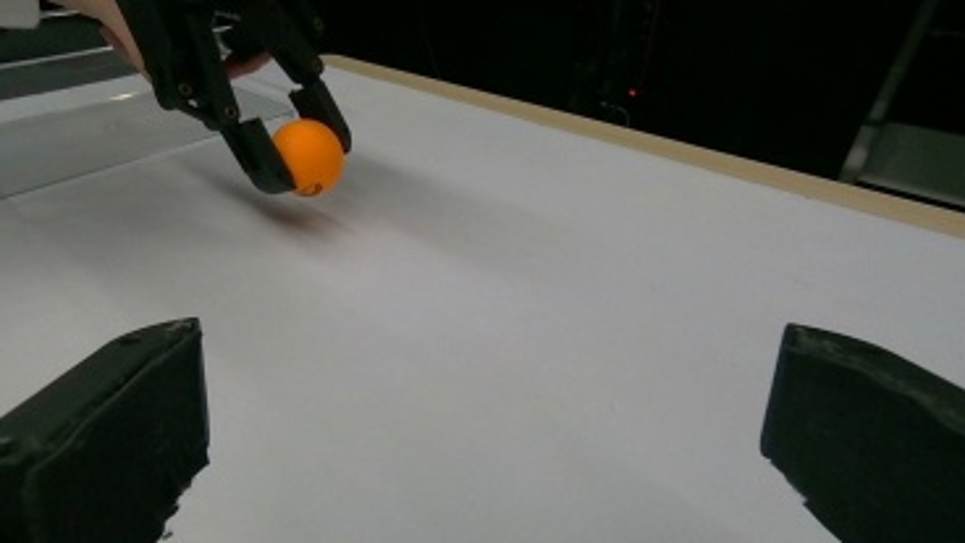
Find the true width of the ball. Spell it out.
three centimetres

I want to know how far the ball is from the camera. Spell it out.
twenty-nine centimetres

